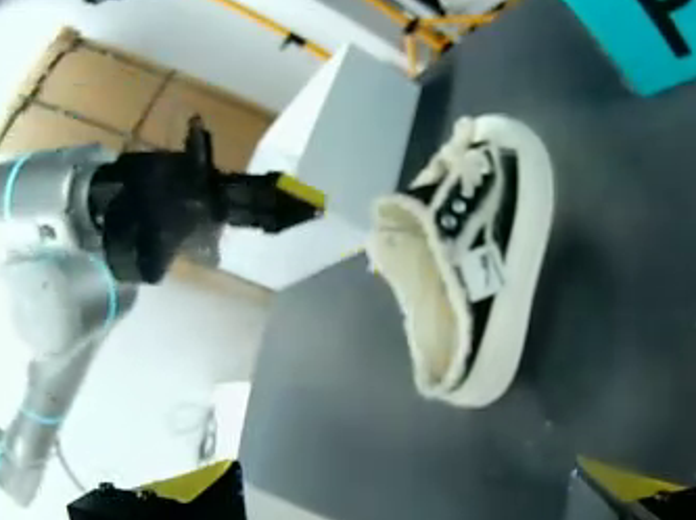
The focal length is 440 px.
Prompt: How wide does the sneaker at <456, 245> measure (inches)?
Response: Probably around 5.4 inches.

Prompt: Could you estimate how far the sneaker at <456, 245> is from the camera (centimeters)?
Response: Close to 31.0 centimeters.

